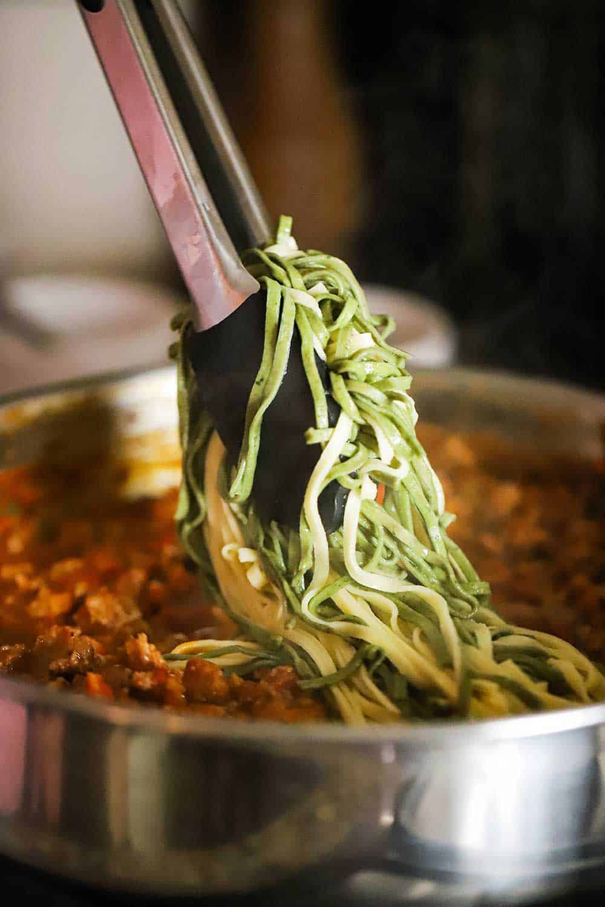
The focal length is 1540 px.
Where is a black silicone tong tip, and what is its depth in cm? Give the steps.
Position in the image: (281, 419)
Edges: (224, 321), (327, 531)
Size in pixels = sqrt((327 - 224)^2 + (531 - 321)^2) = 234 px
Real size ≈ 8.5 cm
Depth = focal length * real size / size in pixels = 1540 * 8.5 / 234 = 55.9 cm
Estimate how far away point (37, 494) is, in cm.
73.4
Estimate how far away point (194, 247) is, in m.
0.54
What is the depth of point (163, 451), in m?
0.76
